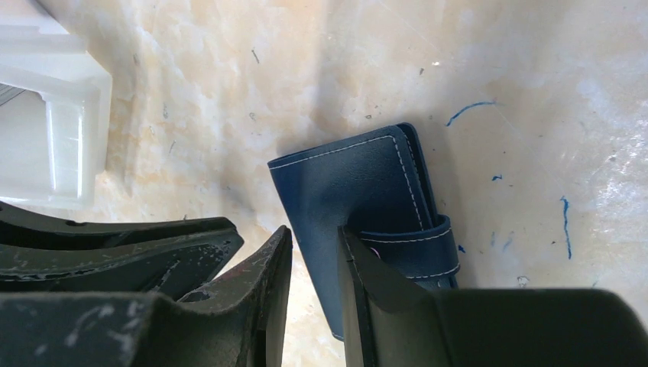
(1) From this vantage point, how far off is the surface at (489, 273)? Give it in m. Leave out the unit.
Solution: 0.140
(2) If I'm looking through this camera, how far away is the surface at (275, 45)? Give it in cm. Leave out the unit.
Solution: 15.6
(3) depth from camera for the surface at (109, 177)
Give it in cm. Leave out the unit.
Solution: 29.7
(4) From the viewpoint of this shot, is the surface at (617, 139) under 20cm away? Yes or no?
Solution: Yes
